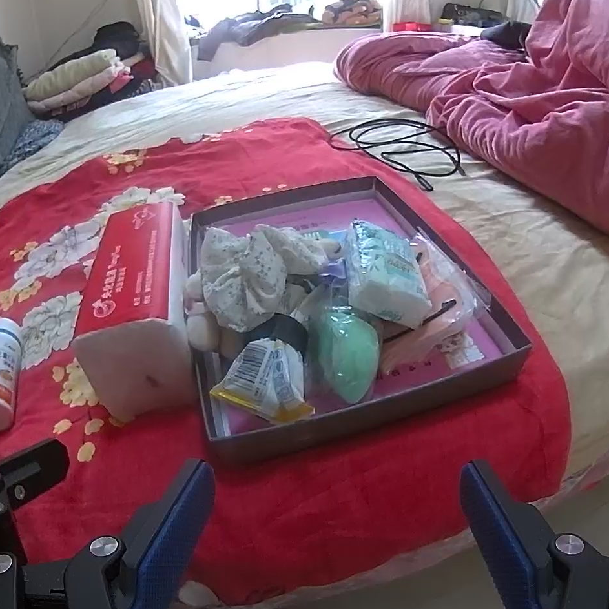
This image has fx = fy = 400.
If the floral scrunchie is nudged a bit to the left in the camera view, does the horizontal gap between it and the green sponge shrink?
=> No
Reading the image from right to left, which do you come to first, the wrapped tissue pack or the floral scrunchie?
=> The wrapped tissue pack
If the yellow sachet at (262, 381) drifted to the left in the image, would it gain clearance from the wrapped tissue pack?
=> Yes
